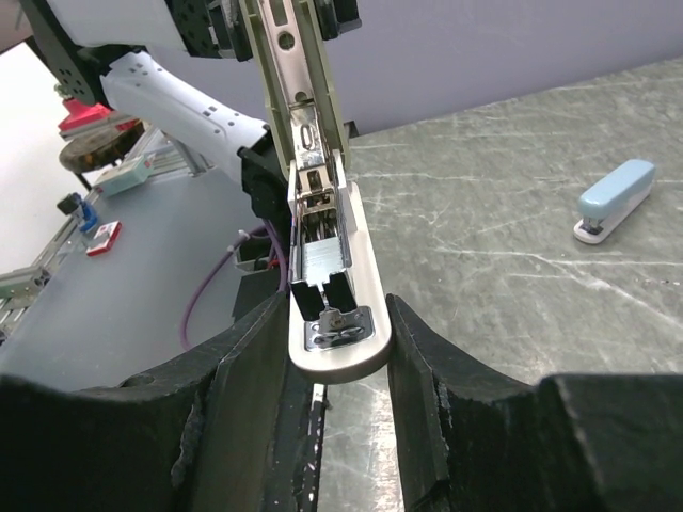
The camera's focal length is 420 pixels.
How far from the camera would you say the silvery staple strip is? Roughly 119 mm
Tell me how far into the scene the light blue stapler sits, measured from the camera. Roughly 397 mm
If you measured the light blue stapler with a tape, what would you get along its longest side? Roughly 107 mm
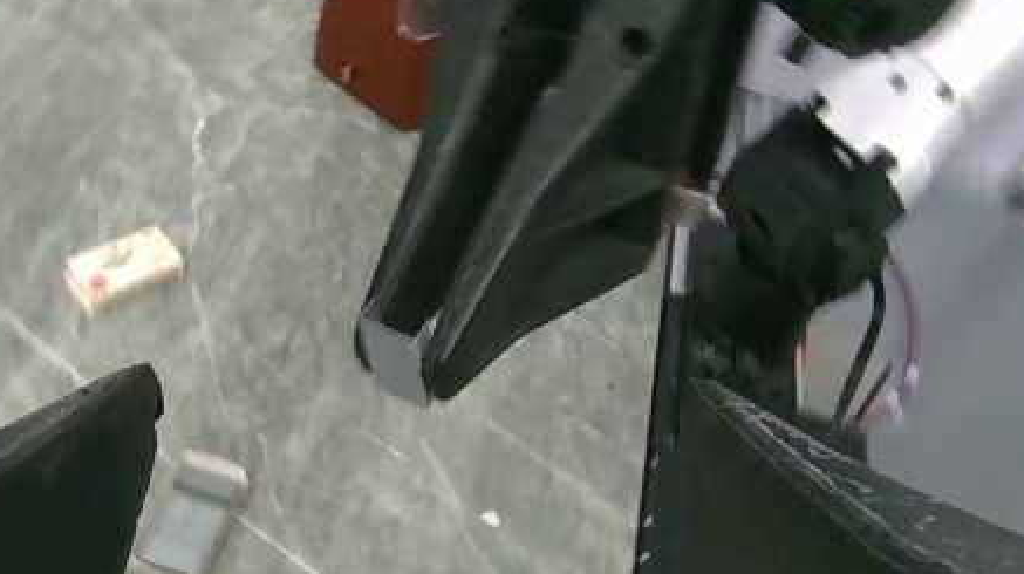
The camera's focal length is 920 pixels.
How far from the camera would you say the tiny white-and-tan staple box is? Roughly 486 mm
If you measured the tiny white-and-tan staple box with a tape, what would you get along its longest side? Roughly 59 mm
